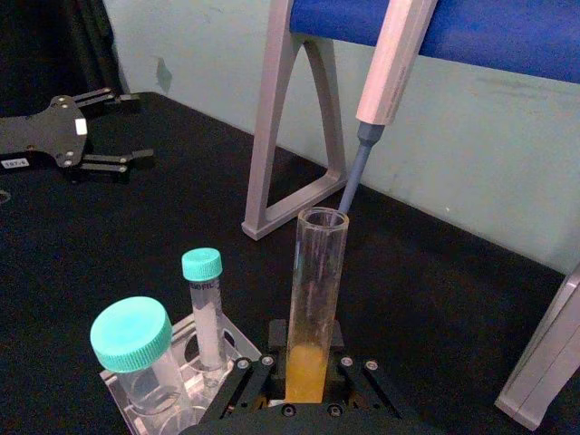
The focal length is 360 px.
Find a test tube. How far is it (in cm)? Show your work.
Position in the image: (311, 355)
Opposite edges: (291, 303), (335, 308)
Span in pixels = sqrt((335 - 291)^2 + (308 - 303)^2) = 44 px
Actual span: about 1.6 cm
Depth = focal length * actual span / span in pixels = 360 * 1.6 / 44 = 13.1 cm
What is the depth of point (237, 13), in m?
0.510
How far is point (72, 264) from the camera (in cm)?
36.9
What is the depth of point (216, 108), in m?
0.663
